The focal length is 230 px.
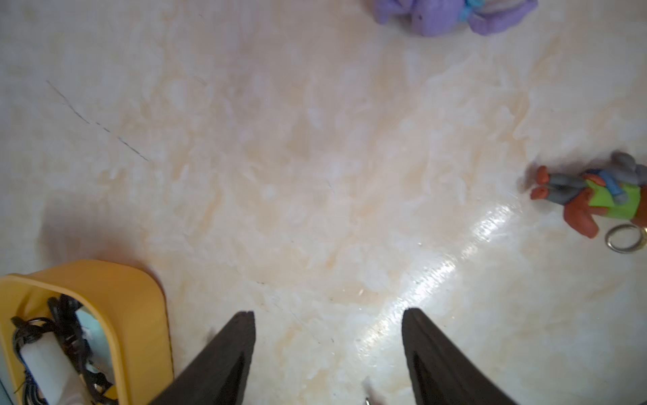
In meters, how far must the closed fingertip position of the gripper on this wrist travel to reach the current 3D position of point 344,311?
0.137

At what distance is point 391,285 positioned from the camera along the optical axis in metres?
0.206

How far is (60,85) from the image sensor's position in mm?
249

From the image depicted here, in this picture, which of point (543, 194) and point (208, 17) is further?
point (208, 17)

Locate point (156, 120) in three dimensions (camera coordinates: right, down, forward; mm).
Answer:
(-171, -75, 230)

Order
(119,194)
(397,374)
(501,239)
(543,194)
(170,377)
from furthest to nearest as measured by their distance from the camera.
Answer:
(170,377) → (119,194) → (397,374) → (501,239) → (543,194)

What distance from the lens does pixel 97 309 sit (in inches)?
8.04

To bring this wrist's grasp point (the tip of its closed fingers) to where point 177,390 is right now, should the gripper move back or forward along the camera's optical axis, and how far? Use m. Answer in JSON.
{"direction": "back", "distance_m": 0.038}

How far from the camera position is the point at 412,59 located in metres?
0.171

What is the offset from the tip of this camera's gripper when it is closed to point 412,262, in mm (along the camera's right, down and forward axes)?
(76, 0, 103)

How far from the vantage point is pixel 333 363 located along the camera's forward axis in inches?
9.23

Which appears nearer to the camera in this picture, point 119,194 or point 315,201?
point 315,201

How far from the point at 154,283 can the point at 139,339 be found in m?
0.054

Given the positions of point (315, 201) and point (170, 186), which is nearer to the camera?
point (315, 201)

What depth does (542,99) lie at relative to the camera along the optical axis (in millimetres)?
157

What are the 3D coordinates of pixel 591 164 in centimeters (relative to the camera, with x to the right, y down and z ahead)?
(18.6, -2.3, 15.8)

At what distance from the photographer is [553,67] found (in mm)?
153

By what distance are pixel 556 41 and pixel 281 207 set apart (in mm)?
231

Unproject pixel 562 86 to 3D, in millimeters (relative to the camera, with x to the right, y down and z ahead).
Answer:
(162, -72, 154)

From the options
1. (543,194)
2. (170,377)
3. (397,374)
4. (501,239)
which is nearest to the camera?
(543,194)

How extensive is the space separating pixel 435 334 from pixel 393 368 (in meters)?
0.184

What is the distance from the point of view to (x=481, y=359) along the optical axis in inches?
7.86

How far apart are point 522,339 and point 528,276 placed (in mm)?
53

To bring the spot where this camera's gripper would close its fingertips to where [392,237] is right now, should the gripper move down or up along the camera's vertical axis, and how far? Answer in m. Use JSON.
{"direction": "up", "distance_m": 0.020}

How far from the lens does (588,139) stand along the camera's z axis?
0.156 metres

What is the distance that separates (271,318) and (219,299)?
0.063 metres

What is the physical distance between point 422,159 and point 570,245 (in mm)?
124
